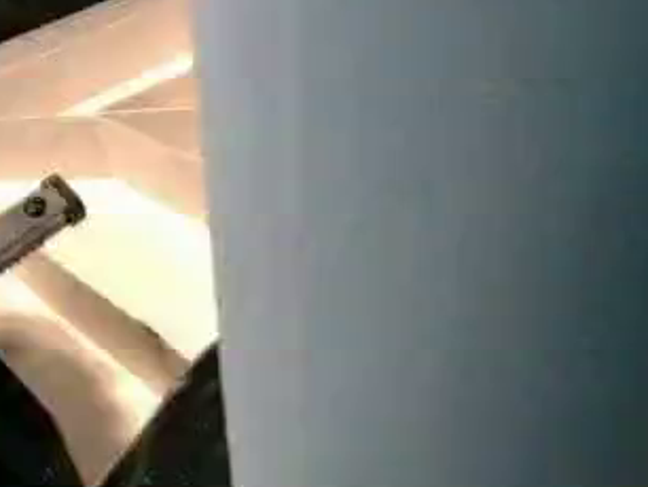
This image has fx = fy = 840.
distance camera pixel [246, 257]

That's 5.4 cm.

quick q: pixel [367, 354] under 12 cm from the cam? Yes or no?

Yes

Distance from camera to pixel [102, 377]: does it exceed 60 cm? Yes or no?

No

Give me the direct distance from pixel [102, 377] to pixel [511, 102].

It comes to 27.8 cm.

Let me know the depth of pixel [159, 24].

Pixel [159, 24] sits about 55.4 cm away.

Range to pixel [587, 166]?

Approximately 4.2 cm.

